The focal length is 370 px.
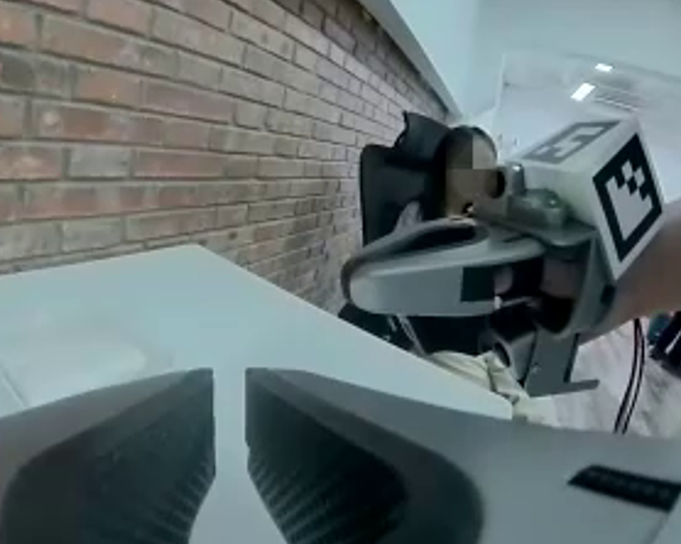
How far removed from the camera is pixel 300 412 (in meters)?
0.09

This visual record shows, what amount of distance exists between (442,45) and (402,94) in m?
0.29

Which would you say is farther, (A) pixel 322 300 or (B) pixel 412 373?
(A) pixel 322 300

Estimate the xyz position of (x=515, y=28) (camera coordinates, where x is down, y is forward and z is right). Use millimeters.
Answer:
(-1708, 2393, 1411)

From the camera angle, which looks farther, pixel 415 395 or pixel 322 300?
pixel 322 300

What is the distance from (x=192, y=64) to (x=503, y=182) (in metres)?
0.55

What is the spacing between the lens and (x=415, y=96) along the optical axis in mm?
1837

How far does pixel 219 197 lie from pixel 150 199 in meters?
0.19

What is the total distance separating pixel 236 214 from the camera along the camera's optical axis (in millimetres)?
822

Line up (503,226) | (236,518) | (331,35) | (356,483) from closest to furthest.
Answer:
1. (356,483)
2. (503,226)
3. (236,518)
4. (331,35)

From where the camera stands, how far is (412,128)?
106.0 cm

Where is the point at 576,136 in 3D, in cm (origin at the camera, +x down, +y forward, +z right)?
(-7.4, 21.0, 14.8)

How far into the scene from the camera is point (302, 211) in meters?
1.12

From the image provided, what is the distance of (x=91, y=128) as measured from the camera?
416mm

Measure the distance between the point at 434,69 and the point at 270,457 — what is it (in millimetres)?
1776

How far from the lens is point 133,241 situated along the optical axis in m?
0.57

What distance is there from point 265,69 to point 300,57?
0.484 feet

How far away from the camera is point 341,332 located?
0.56 meters

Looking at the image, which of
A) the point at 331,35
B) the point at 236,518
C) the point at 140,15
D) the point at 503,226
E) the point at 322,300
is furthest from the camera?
the point at 322,300

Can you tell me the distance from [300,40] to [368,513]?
93.9 centimetres

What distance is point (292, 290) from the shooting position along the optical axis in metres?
1.27

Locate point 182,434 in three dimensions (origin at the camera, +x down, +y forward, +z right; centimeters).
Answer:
(4.7, 9.6, -4.1)

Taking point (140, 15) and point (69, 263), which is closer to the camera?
point (140, 15)
